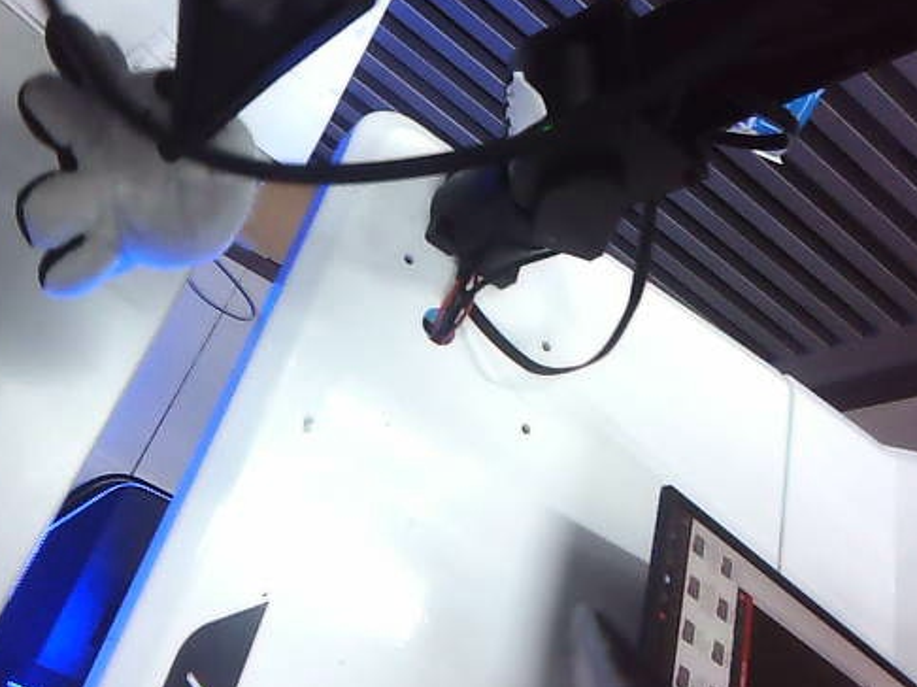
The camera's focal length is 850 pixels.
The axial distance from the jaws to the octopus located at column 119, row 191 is 0.174m.
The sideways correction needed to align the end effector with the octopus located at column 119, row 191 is 0.062m left.
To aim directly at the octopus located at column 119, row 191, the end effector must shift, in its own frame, down.
